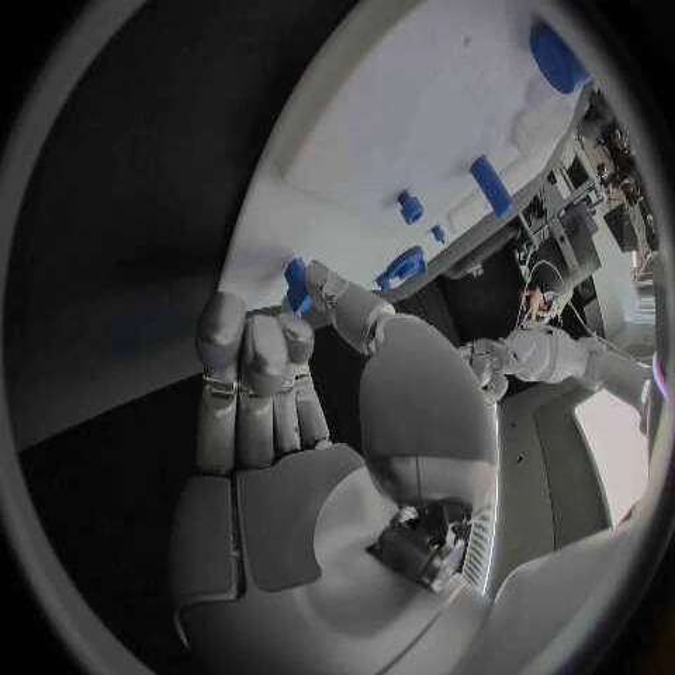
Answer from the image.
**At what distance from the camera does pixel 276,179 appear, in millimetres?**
approximately 64 millimetres

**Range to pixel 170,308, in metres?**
approximately 0.098 metres

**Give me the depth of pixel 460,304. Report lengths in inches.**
approximately 99.9 inches

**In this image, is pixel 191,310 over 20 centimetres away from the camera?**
nope

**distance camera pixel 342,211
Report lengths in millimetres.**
approximately 103 millimetres

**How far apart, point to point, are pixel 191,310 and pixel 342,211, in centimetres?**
approximately 11.6 centimetres

